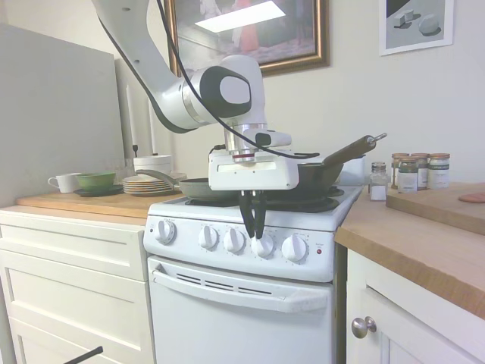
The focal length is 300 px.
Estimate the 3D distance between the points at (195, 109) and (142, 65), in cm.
12.3
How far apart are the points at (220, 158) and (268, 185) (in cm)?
12.4
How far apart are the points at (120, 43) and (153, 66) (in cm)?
6.3
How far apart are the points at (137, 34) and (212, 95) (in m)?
0.161
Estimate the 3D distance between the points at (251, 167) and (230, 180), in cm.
5.7
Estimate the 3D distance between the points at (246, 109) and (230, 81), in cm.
5.7
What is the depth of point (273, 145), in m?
0.530
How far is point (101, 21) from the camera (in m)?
0.470
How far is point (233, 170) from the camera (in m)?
0.606
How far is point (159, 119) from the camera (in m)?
0.568
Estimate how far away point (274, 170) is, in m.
0.549
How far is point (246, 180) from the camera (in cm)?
58.9
